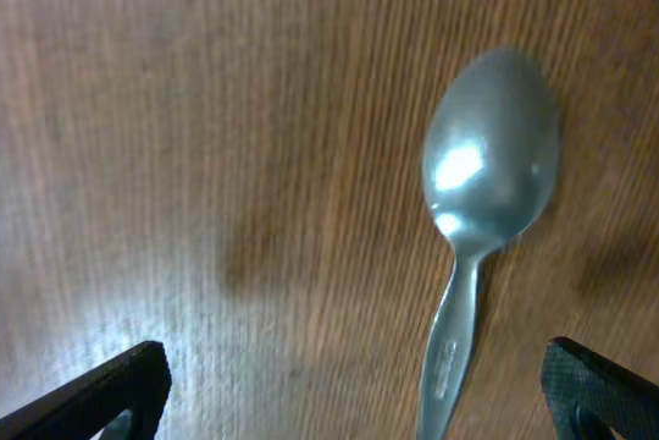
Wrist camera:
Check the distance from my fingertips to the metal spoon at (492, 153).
5.9 centimeters
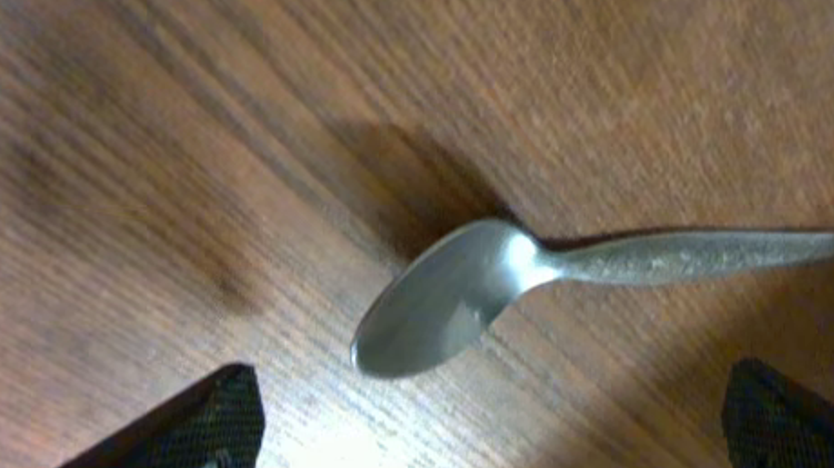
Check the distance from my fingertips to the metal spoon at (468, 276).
2.4 centimeters
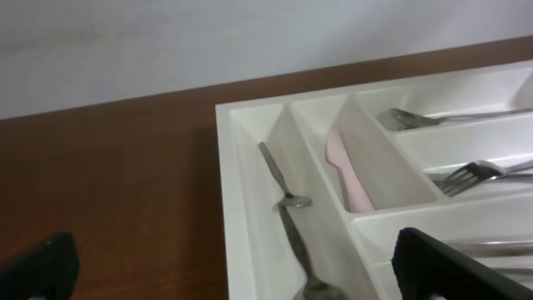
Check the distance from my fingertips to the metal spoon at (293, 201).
25.2 centimeters
